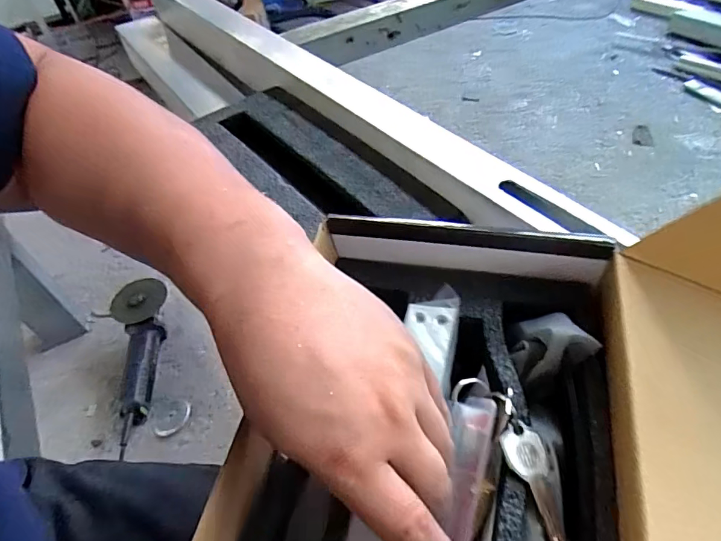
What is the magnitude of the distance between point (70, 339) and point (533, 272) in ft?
3.761

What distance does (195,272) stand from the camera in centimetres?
22.2

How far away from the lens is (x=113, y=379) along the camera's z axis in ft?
3.380

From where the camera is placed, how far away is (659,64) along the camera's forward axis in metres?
1.839

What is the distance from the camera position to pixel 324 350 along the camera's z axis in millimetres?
196

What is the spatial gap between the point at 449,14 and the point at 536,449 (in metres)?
1.272

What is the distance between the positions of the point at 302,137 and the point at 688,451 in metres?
0.508

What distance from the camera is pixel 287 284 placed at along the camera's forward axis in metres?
0.212

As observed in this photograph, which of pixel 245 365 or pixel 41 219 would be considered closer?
pixel 245 365

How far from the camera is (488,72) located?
179.6 centimetres

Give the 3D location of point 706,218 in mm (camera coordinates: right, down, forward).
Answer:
(184, -28, 231)

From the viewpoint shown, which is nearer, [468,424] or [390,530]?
[390,530]

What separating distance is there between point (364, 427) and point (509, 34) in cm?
225.9

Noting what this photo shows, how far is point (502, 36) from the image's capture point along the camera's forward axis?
2.034 m

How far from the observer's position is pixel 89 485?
1.145ft

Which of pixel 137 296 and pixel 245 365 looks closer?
pixel 245 365

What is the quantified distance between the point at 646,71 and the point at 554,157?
0.753 m

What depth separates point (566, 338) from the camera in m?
0.256

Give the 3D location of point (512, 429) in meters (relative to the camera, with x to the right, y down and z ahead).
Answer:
(0.084, 0.087, 0.248)

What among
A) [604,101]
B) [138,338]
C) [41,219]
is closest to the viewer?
[138,338]

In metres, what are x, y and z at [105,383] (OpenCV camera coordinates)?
(-0.548, 0.245, 1.043)

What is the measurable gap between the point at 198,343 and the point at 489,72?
1.476 m

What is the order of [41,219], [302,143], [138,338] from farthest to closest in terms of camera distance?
[41,219]
[138,338]
[302,143]
